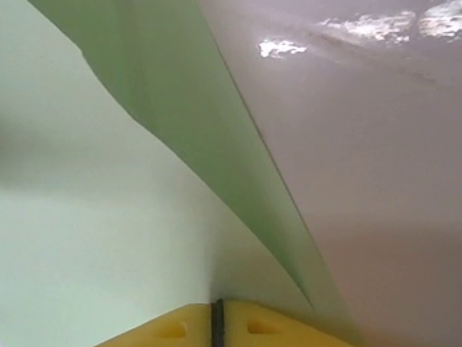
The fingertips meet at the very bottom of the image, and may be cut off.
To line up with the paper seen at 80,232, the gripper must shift left.
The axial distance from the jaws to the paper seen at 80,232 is 2.1 centimeters.
